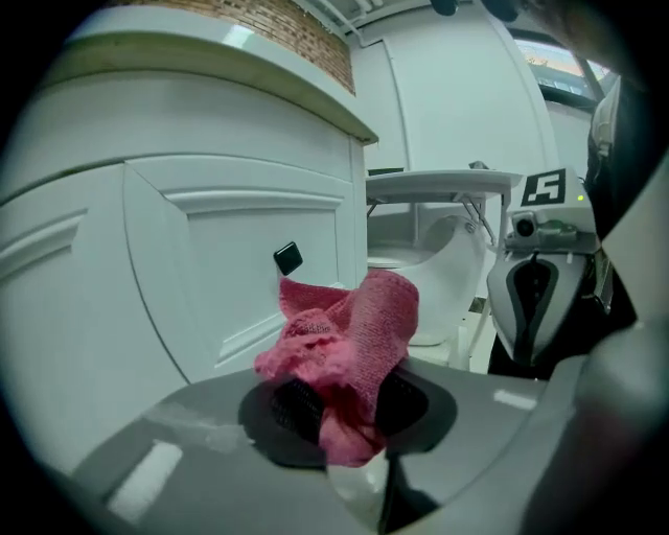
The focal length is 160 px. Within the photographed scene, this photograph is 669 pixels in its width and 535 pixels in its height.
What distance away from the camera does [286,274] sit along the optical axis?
168mm

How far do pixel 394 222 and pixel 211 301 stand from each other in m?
1.158

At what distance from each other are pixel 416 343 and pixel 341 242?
68.6cm

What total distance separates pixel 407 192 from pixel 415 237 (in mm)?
511

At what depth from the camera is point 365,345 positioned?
6.7 centimetres

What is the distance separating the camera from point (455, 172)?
35.9 cm

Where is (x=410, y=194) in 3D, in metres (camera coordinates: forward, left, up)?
(0.674, -0.344, 0.364)

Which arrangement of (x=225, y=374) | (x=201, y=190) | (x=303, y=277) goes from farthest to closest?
(x=303, y=277)
(x=225, y=374)
(x=201, y=190)

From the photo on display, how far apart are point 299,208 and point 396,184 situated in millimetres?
489

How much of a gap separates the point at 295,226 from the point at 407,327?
160 mm

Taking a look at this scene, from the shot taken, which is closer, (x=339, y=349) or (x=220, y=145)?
(x=339, y=349)

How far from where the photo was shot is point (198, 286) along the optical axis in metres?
0.107

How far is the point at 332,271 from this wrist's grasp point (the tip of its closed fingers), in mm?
152

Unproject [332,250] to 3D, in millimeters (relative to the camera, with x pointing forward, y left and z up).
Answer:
(244, 8, 32)

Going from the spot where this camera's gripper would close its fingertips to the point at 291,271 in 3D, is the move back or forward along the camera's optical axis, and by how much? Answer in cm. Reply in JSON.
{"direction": "forward", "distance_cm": 6.1}

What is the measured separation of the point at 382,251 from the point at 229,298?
63.5 centimetres

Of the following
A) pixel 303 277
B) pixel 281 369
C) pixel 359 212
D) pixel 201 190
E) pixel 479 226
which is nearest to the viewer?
pixel 281 369

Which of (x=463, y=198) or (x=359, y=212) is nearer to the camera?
(x=359, y=212)

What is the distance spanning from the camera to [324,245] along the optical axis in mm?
227

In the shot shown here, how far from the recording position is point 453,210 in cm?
83.4

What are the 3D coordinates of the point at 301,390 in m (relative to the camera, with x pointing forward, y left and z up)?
(0.063, 0.017, -0.057)

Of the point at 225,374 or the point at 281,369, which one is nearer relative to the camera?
the point at 281,369

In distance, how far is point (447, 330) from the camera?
2.013 ft

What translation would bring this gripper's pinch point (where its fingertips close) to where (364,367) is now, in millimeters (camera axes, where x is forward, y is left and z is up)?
(-48, -3, 11)

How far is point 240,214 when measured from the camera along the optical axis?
0.426 ft

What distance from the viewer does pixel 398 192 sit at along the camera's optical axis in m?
0.601

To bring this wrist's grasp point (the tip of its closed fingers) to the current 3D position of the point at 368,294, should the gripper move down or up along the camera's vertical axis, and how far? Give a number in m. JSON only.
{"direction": "up", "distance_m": 0.041}
